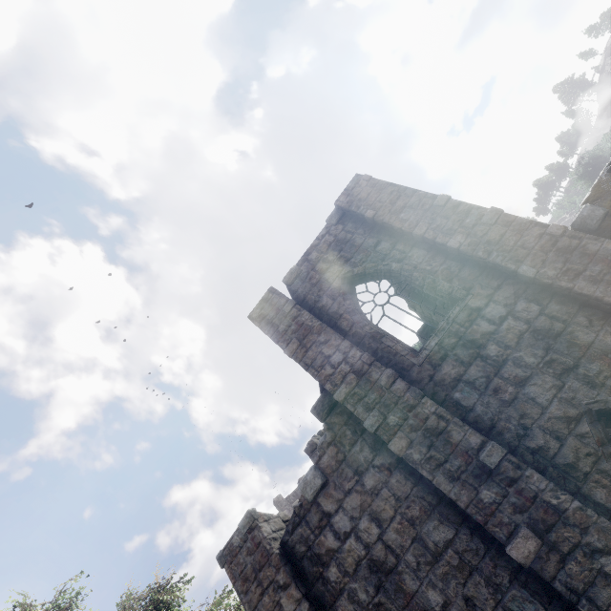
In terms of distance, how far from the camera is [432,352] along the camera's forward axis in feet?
23.2

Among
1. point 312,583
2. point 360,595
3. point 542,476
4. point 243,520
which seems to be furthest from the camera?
point 243,520

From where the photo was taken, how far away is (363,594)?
595 centimetres

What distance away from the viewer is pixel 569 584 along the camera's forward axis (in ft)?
15.0

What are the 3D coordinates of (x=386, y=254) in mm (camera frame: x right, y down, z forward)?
(2304, -1459, 8727)

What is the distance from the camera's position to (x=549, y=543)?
4836mm

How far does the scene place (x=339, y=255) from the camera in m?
9.50

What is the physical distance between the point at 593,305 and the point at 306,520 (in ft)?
24.7

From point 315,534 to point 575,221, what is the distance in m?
8.99

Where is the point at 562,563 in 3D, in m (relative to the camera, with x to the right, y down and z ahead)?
(3.95, 3.97, 4.69)

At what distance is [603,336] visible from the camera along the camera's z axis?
5.78m

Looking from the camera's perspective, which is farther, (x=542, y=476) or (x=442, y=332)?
(x=442, y=332)

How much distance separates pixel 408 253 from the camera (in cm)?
841

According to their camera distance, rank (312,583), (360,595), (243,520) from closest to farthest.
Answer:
1. (360,595)
2. (312,583)
3. (243,520)

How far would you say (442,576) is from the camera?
18.1ft

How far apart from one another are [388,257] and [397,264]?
0.40m

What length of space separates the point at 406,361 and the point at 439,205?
4253 millimetres

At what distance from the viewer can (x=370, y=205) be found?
9289mm

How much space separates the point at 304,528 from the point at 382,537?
5.87 ft

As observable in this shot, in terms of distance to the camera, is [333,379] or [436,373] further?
[333,379]

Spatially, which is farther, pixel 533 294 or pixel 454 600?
pixel 533 294

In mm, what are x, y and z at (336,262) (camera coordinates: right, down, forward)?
(960, -1344, 9453)

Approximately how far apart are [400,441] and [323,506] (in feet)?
7.86
